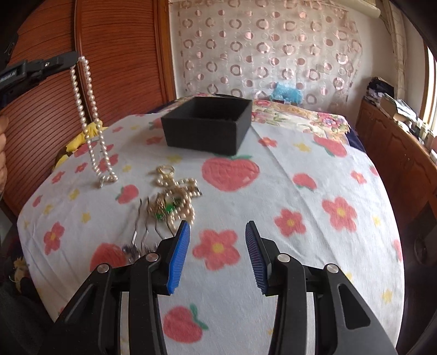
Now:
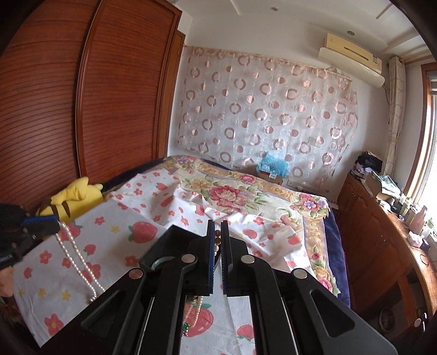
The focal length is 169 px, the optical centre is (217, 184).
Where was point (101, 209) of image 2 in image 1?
[118, 123]
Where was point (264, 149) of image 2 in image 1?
[274, 80]
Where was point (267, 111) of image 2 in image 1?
[269, 43]
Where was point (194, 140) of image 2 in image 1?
[202, 84]
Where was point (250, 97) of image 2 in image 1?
[249, 34]
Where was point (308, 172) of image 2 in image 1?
[322, 98]
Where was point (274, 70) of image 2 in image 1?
[267, 6]
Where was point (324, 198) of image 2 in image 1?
[342, 117]
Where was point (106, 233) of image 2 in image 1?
[125, 133]
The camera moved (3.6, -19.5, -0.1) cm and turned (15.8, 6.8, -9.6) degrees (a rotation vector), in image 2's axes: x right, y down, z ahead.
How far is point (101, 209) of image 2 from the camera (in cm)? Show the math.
In image 1: (118, 123)
Lens distortion: too large to triangulate
Depth ≈ 42.8 cm
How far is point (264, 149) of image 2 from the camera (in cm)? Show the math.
In image 1: (274, 80)
Lens distortion: too large to triangulate
Depth ≈ 200.9 cm
